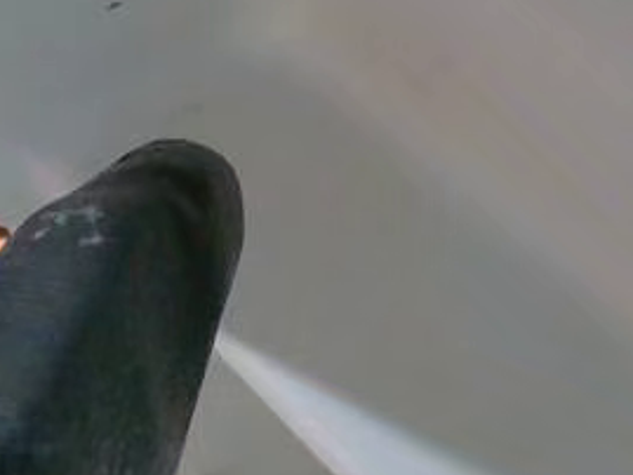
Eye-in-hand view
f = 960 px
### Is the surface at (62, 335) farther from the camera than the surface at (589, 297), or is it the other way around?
The surface at (589, 297).

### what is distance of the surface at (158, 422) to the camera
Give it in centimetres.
8.4cm.

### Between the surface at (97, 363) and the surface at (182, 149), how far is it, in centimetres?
2.4cm.

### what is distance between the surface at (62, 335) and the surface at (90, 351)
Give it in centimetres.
0.3cm.

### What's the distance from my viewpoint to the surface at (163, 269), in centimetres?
8.0cm.

